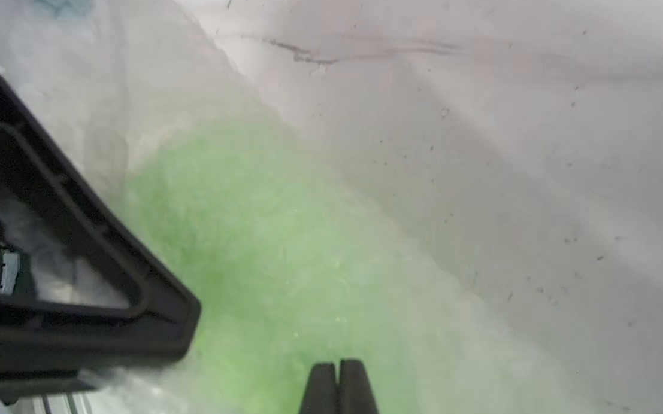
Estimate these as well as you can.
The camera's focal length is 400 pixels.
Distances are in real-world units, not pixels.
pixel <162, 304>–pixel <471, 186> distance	12.9 cm
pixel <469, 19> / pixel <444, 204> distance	8.0 cm
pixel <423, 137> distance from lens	18.6 cm
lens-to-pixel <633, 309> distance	14.5 cm
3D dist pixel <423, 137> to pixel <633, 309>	9.8 cm
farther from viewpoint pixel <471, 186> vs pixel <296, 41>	Pixel <296, 41>
